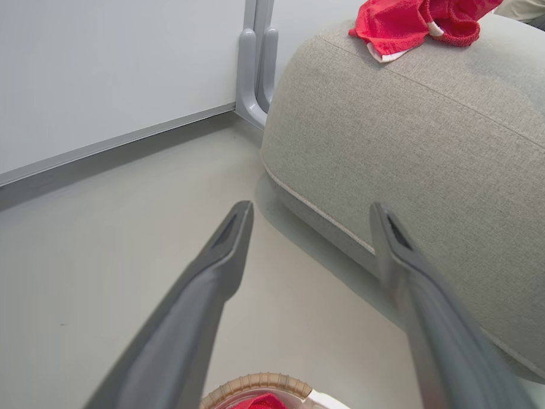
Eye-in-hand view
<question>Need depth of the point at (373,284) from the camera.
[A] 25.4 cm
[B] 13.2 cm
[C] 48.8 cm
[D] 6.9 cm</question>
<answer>[C] 48.8 cm</answer>
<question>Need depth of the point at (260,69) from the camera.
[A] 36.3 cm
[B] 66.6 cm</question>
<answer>[B] 66.6 cm</answer>
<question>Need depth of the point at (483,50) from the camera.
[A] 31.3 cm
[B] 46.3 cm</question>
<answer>[A] 31.3 cm</answer>
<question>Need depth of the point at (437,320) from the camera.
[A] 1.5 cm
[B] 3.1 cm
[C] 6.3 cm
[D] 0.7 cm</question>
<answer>[C] 6.3 cm</answer>
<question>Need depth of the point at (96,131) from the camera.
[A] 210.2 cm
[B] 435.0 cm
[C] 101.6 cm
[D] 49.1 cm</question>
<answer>[D] 49.1 cm</answer>
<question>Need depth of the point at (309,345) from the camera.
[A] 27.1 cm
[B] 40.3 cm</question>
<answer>[B] 40.3 cm</answer>
